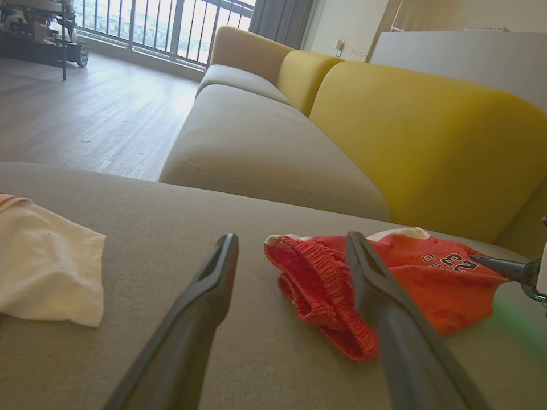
Of the spot at pixel (48, 218) and the spot at pixel (183, 120), the camera is farther from the spot at pixel (183, 120).
From the spot at pixel (230, 182) to the spot at pixel (323, 313) it is 43.3 centimetres.
The distance from the camera to the spot at pixel (323, 313) is 20.7 centimetres.
In this image, the depth of the spot at pixel (298, 376) is roughly 19.7 centimetres.
In the real scene, the spot at pixel (237, 20) and the spot at pixel (23, 26) are separated by 213.7 centimetres, point to point.
